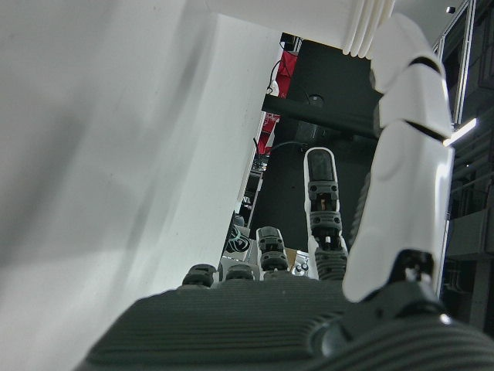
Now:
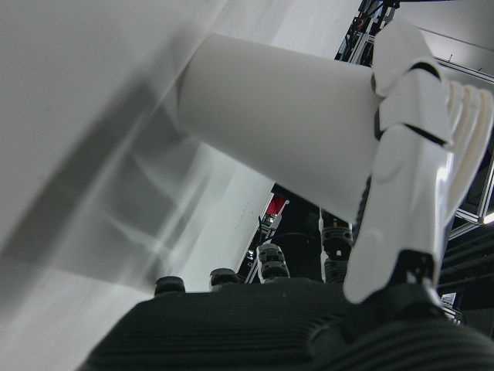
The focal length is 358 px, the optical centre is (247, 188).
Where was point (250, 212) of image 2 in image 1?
[250, 115]
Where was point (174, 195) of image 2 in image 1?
[205, 64]
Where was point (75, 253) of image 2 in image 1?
[164, 80]
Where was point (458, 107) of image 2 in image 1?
out of view
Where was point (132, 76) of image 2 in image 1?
out of view
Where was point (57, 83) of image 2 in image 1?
out of view
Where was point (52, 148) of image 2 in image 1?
out of view
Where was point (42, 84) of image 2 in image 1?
out of view
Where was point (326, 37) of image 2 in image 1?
out of view
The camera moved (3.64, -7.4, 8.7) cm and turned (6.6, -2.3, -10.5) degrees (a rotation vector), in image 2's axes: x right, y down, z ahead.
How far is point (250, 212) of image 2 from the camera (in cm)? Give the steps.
In image 1: (250, 115)
Lens distortion: small
Without the rotation = (250, 115) rotated by (-6.6, 2.3, 10.5) degrees = (273, 160)
Disparity in y = 160 - 212 = -52 px
Pixels from centre = 160 - 188 = -28 px
Depth = (focal length * move down - pixels from centre * move ahead) / disparity = (358 * (-7.4) - (-28) * 8.7) / (-52) = (-2649.2 - (-243.6)) / (-52) = -2405.6 / (-52) = 46.3 cm
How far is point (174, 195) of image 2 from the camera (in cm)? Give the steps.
In image 1: (205, 64)
Lens distortion: small
Without the rotation = (205, 64) rotated by (-6.6, 2.3, 10.5) degrees = (239, 105)
Disparity in y = 105 - 195 = -90 px
Pixels from centre = 105 - 188 = -83 px
Depth = (focal length * move down - pixels from centre * move ahead) / disparity = (358 * (-7.4) - (-83) * 8.7) / (-90) = (-2649.2 - (-722.1)) / (-90) = -1927.1 / (-90) = 21.4 cm
